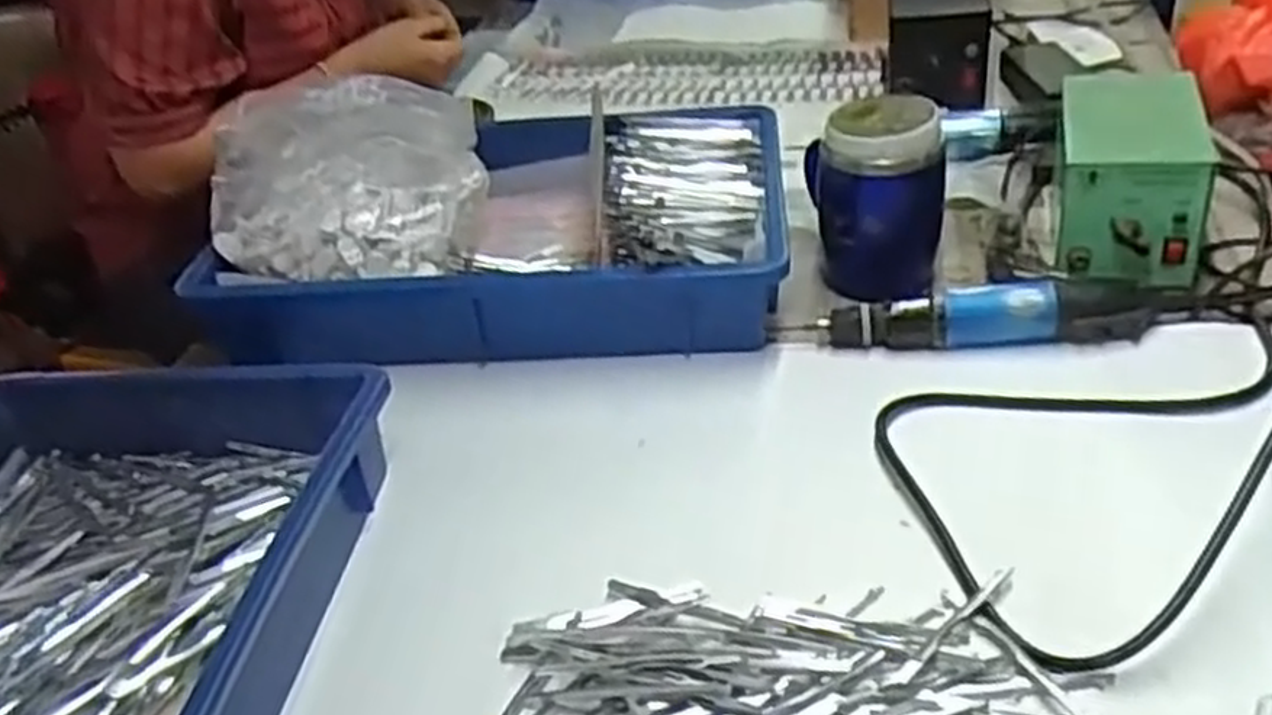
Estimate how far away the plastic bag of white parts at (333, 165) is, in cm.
81.5
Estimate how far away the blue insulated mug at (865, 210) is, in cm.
80.2
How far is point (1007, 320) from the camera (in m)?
0.72
